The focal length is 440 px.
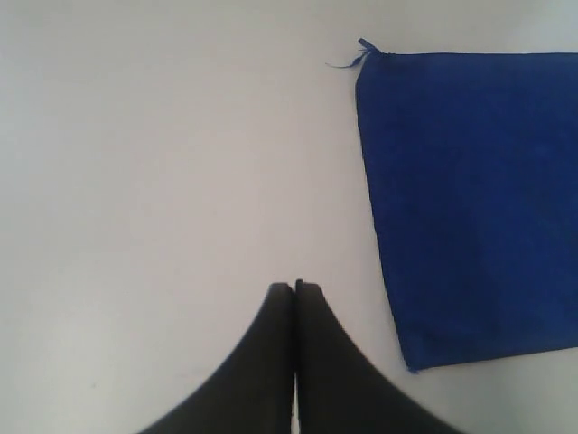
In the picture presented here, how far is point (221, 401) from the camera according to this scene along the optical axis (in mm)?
66

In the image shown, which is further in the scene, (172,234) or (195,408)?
(172,234)

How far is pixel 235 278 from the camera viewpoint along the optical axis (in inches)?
14.22

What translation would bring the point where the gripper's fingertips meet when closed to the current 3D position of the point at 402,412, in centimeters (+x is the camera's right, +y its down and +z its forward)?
(1.5, -0.1, -5.6)

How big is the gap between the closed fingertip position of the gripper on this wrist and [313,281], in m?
0.25

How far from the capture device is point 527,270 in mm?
378

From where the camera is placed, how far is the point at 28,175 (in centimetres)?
38.3

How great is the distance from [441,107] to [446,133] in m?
0.03

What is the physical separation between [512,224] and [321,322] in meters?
0.36

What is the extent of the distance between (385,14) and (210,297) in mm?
362

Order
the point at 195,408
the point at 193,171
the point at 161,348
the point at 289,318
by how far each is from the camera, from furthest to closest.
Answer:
the point at 193,171, the point at 161,348, the point at 289,318, the point at 195,408

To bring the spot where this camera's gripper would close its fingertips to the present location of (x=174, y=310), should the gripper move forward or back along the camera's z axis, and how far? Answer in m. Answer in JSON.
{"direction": "forward", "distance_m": 0.226}

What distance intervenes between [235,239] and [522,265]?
0.802ft

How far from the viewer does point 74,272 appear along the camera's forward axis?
0.35 metres

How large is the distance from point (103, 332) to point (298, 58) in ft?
1.03

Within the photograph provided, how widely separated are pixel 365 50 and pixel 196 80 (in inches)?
7.13

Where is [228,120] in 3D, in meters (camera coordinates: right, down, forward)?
(-0.056, -0.073, 0.424)

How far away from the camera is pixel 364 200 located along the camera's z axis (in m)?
0.40

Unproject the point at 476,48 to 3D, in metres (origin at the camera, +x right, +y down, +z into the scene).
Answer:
(0.206, -0.162, 0.489)

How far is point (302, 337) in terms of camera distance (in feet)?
0.29

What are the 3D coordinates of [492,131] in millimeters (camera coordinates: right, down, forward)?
(200, -64, 436)

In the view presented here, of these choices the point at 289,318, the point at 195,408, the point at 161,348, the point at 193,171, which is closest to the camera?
the point at 195,408

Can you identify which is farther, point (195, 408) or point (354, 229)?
point (354, 229)

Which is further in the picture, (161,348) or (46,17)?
(46,17)

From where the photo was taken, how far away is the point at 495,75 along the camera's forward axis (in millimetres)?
461

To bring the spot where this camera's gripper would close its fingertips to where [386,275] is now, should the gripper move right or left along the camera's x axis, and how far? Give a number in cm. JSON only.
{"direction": "right", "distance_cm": 8.1}

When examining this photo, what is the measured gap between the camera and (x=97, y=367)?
1.067 feet
